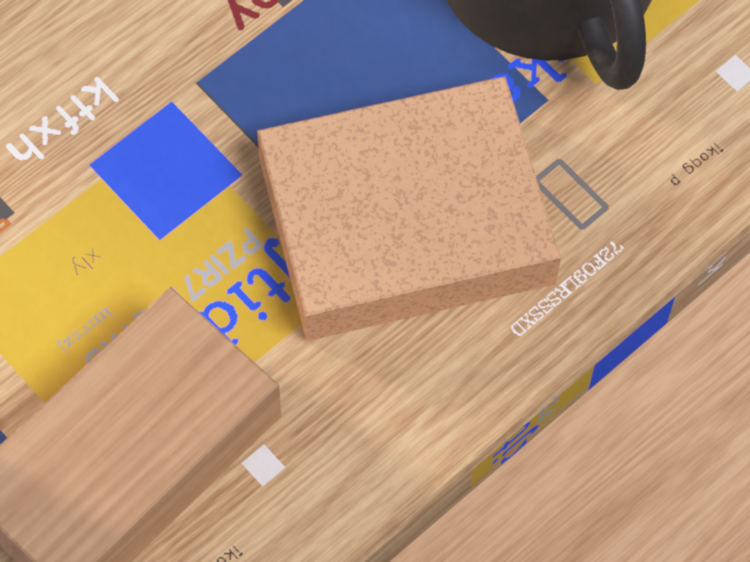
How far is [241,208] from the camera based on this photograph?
88.6 centimetres

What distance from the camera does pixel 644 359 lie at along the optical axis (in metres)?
1.818

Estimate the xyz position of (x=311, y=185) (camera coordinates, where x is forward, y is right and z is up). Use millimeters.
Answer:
(862, -22, 33)

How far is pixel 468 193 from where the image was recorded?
86.2 cm

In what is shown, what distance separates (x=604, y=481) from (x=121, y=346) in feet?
3.250

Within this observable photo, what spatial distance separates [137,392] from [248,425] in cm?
3.9

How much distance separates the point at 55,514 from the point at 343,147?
0.542 feet

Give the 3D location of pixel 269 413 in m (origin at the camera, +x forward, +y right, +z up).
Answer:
(0.841, -0.035, -0.045)

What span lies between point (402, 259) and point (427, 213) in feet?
0.064

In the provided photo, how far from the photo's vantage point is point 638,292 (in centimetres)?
87.4

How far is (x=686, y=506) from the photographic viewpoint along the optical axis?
1.774 metres

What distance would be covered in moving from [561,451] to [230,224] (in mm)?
936

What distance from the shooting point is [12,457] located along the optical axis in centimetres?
81.4

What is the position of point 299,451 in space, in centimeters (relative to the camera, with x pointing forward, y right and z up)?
(85.0, -2.6, -5.8)

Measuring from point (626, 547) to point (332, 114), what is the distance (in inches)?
37.08

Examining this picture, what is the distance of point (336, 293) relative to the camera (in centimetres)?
84.6

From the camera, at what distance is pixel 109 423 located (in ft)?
2.687

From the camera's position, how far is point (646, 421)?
5.904ft
